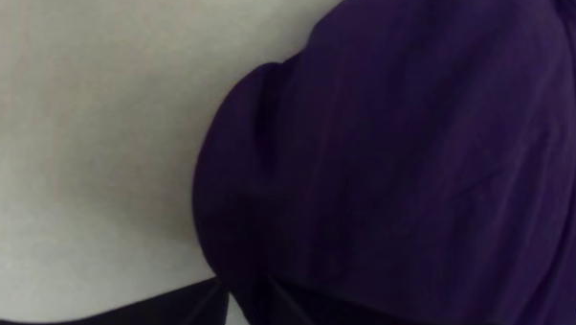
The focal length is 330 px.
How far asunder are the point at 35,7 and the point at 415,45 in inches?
7.32

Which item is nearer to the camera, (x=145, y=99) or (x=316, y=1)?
(x=145, y=99)

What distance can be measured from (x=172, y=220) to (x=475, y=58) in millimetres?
179

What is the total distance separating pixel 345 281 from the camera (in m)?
0.14

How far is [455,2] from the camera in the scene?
0.16 m

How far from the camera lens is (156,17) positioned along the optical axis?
12.5cm

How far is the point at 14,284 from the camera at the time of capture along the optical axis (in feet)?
0.34

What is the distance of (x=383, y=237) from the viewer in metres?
0.15

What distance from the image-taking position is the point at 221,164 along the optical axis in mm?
126

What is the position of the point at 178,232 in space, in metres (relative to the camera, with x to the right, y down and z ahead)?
(-0.044, 0.028, 0.125)

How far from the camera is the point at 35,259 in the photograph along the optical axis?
0.11 m

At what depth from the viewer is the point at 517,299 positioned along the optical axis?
165 millimetres

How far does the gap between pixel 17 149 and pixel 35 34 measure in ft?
0.18

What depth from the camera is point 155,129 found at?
0.12 meters

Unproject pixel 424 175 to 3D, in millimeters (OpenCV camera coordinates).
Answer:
(66, 5, 151)

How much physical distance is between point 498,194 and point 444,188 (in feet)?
0.14

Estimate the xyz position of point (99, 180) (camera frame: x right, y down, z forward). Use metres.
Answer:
(-0.075, 0.006, 0.118)

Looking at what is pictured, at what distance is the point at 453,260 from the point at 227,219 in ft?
0.39

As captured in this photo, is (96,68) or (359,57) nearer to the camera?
(96,68)

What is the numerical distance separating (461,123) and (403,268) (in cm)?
8.0

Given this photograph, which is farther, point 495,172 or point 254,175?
point 495,172
